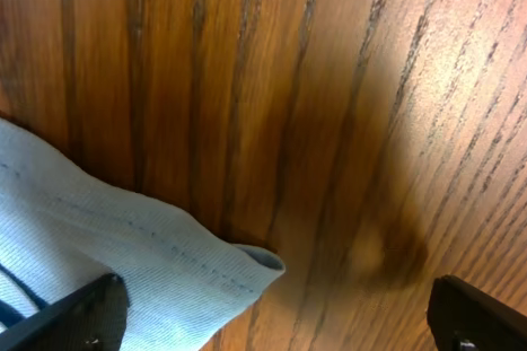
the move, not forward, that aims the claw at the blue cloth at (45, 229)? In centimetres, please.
5.2 cm left and 2.3 cm up
